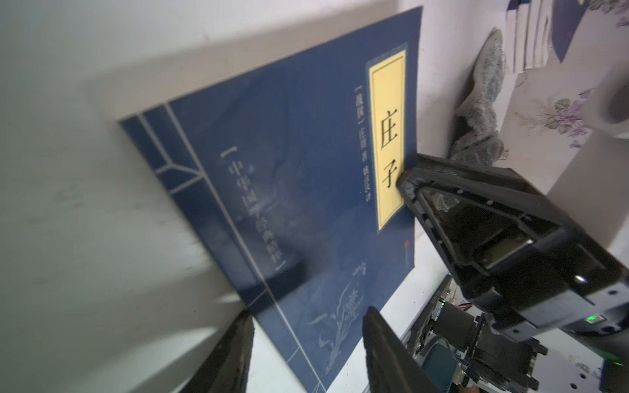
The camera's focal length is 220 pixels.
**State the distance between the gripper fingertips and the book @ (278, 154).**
6.7 cm

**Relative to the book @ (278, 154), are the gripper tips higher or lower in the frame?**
lower

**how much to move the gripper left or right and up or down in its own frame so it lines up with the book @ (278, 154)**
left by 1.1 cm; up by 6.5 cm

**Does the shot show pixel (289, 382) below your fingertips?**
yes

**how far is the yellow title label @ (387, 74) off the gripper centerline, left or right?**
right by 3.6 cm

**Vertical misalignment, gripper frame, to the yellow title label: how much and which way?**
up by 8.8 cm

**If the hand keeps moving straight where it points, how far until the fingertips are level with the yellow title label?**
5.5 cm

